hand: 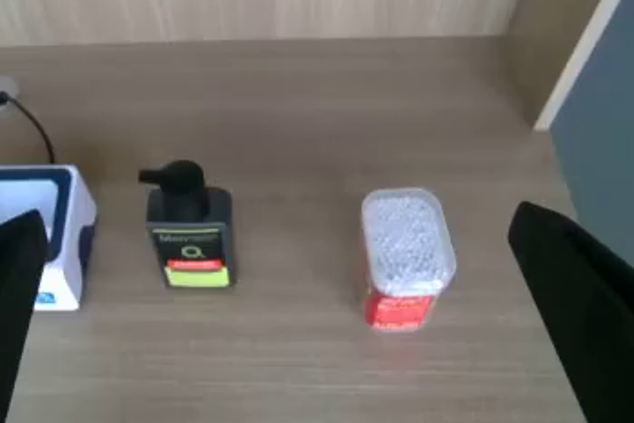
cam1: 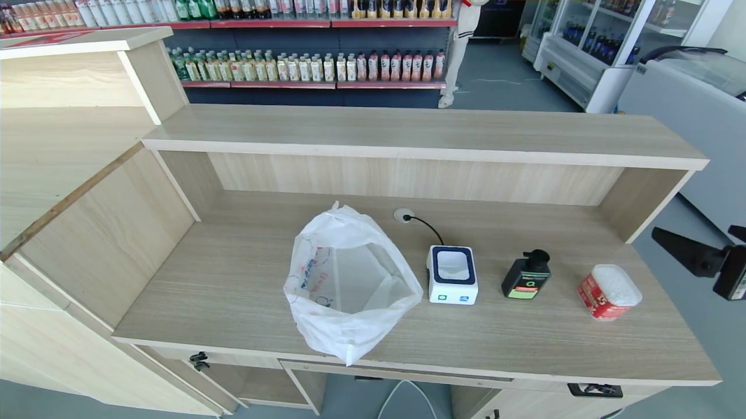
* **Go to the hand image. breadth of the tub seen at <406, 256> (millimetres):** 62
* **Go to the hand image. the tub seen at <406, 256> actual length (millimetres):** 110
